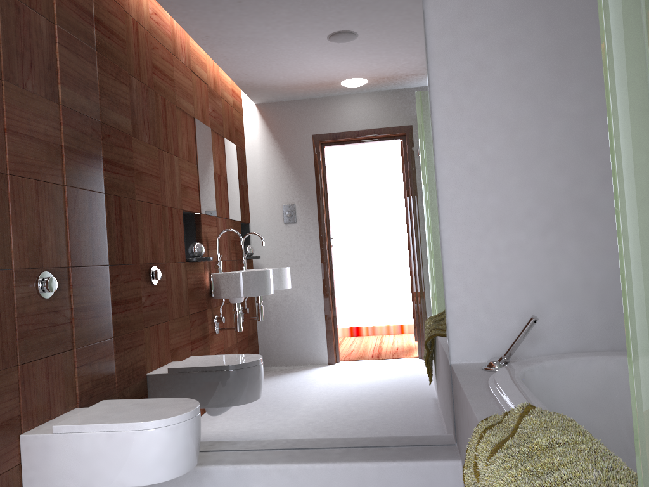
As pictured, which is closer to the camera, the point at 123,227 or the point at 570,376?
the point at 570,376

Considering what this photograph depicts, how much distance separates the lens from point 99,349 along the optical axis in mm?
2340

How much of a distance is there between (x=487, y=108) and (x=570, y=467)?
1613 mm

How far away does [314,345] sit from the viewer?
7.71 ft

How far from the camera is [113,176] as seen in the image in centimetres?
248

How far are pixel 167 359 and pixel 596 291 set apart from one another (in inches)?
70.7

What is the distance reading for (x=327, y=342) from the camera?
234 cm

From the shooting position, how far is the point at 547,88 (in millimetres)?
2266

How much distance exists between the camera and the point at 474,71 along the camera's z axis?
2.30 meters

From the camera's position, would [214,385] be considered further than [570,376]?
Yes

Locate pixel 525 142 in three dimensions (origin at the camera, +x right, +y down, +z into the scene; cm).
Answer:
(81, -41, 227)

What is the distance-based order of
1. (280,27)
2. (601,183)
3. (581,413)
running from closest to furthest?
1. (581,413)
2. (601,183)
3. (280,27)

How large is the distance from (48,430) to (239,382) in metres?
0.76

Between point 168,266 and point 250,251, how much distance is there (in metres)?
0.37

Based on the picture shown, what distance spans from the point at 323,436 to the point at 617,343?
1.24 meters

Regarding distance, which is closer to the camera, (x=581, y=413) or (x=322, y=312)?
(x=581, y=413)

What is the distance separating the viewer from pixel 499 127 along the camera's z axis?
2286 mm

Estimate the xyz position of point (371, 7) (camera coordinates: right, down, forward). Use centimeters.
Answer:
(20, -98, 234)

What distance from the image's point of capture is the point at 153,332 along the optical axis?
2.44 metres

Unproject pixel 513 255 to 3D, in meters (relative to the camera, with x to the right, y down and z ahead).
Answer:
(0.76, 0.05, 2.27)

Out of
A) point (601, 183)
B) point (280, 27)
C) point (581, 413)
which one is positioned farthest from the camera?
point (280, 27)

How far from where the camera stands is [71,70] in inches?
89.9

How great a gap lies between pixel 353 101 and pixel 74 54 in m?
1.17
